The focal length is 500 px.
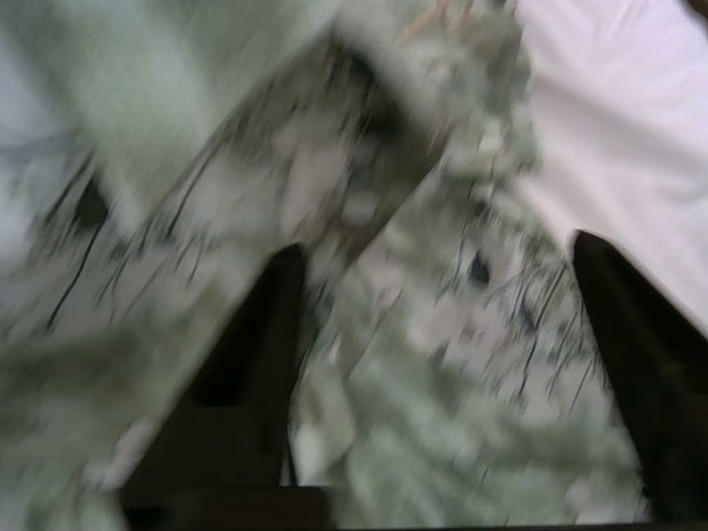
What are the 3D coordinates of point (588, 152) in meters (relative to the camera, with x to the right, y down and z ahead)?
(0.175, -0.084, 0.357)

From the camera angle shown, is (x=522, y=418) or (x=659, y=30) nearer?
(x=522, y=418)

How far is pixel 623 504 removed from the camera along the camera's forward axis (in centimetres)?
29.3

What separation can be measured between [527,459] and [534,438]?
13 mm

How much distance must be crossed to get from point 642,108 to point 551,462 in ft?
0.897

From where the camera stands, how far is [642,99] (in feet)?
1.208

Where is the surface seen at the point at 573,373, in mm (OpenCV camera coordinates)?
(133, 66, 288)

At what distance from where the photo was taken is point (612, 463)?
0.286 m

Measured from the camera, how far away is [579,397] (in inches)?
11.22

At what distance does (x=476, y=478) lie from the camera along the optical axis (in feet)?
0.950

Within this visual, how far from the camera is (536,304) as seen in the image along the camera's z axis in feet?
0.979

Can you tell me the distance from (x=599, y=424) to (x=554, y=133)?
0.208 meters

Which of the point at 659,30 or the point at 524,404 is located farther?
the point at 659,30

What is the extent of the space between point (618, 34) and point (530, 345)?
10.85 inches

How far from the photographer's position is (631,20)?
39.5cm

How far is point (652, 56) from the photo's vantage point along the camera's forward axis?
0.384 metres

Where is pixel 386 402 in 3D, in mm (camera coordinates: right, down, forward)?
(19, 79, 286)

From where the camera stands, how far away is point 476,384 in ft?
0.942

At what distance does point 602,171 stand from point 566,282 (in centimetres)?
10.9

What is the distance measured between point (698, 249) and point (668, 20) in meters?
0.206
